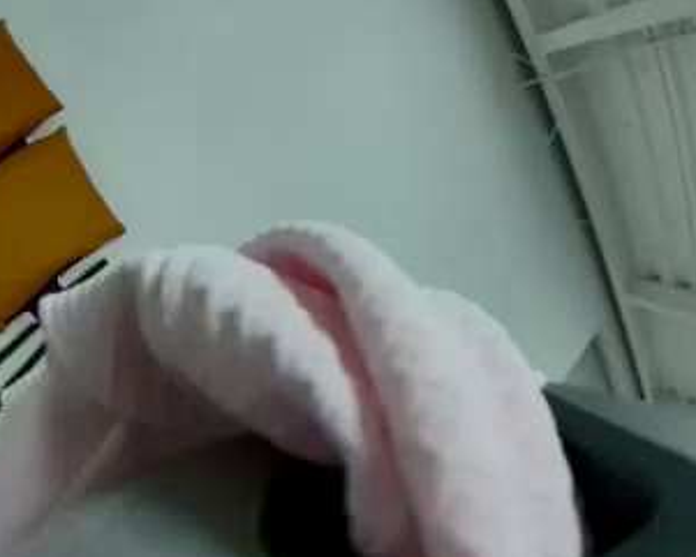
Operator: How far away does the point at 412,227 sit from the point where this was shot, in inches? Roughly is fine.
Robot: Roughly 66 inches
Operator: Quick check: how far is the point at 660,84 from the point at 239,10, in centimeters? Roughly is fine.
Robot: Roughly 200 centimeters
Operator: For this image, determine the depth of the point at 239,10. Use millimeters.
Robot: Roughly 1188 millimeters
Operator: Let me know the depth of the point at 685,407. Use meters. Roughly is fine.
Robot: Roughly 2.67 meters
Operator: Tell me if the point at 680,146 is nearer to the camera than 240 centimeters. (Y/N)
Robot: Y
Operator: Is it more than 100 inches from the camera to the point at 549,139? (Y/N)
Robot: N
